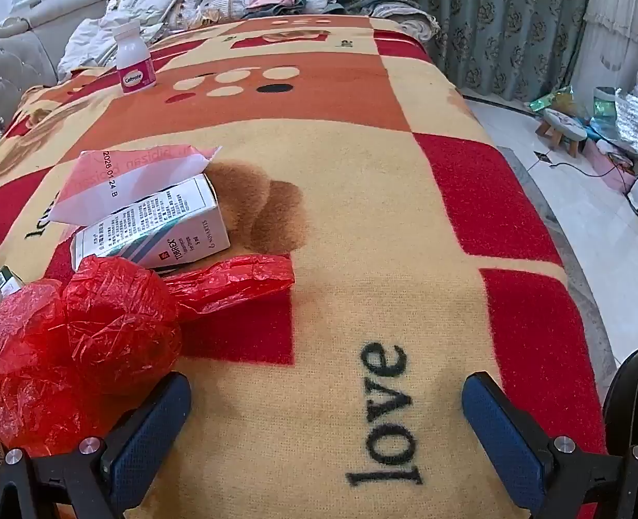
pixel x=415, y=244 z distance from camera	0.146 m
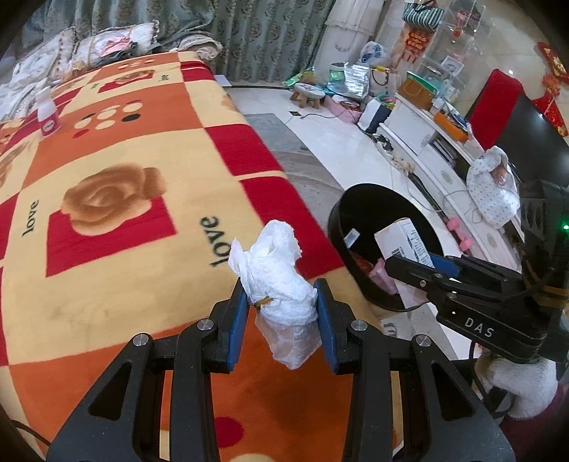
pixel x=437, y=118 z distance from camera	1.038 m
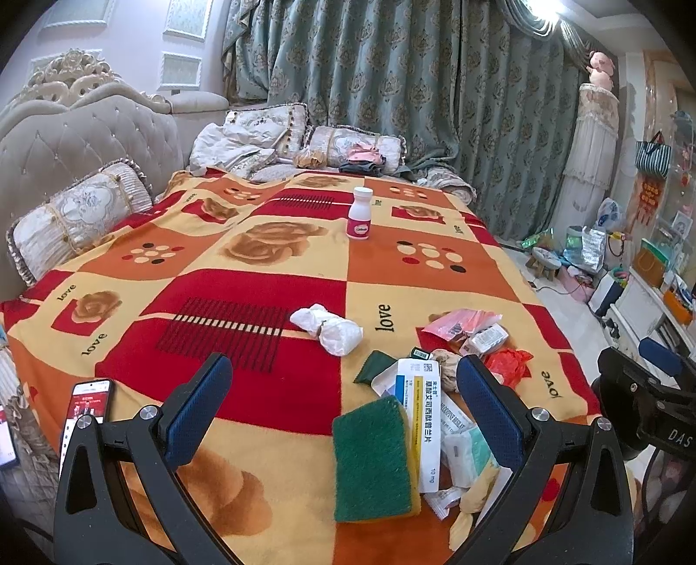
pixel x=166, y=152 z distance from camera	1.075 m
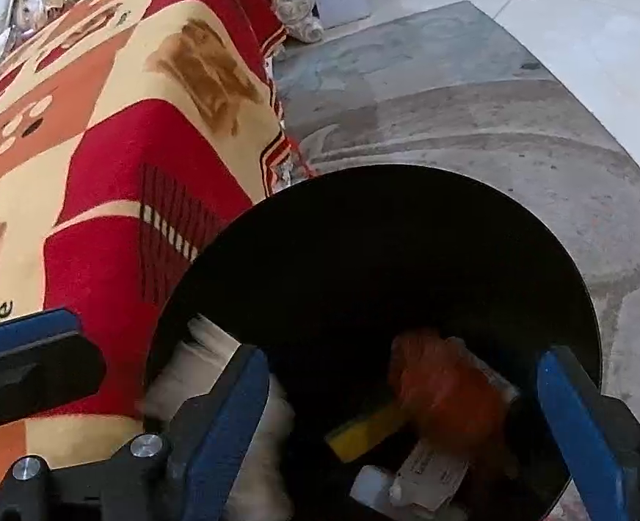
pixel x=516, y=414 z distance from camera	0.280 m
